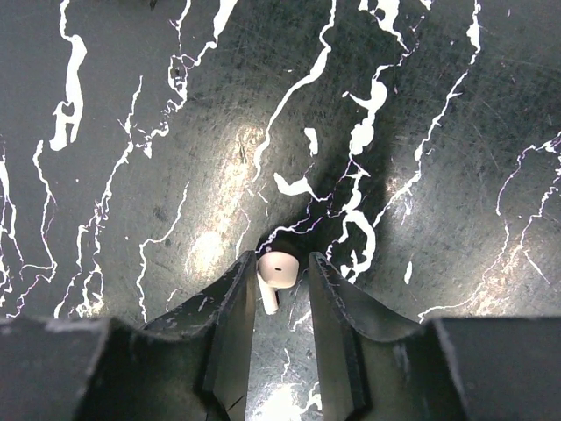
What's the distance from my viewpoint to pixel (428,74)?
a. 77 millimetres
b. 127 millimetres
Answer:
b.
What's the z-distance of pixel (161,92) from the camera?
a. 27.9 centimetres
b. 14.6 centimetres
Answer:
b.
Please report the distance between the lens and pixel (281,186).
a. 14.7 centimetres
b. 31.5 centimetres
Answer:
a.
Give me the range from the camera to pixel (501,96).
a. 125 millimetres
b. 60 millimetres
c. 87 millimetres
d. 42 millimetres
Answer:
a.
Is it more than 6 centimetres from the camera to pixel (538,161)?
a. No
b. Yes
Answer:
b.
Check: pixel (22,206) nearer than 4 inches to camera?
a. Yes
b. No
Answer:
b.
